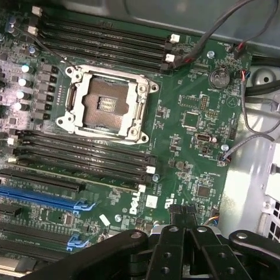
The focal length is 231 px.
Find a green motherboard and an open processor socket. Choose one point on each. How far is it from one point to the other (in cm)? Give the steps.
Green motherboard: at (187, 117), depth ≈ 25.1 cm
Open processor socket: at (107, 102), depth ≈ 24.9 cm
Offset in the image plane ≈ 8.9 cm
Depth offset = 25.1 − 24.9 = 0.2 cm
Straight-line distance = √(offset in the image plane² + depth offset²) = √(8.9² + 0.2²) = 8.9 cm
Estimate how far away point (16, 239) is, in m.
0.26
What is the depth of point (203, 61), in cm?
24.8
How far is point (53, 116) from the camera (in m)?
0.25
